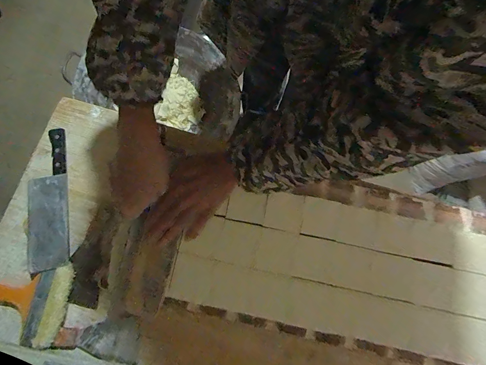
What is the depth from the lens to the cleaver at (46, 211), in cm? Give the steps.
Edges: (50, 129), (50, 270)
Physical span parallel to the image plane ≈ 27.5 cm
Span in pixels = 270 - 129 = 141 px
Focal length ≈ 280 px
Distance = focal length * physical span / span in pixels = 280 * 27.5 / 141 = 54.6 cm
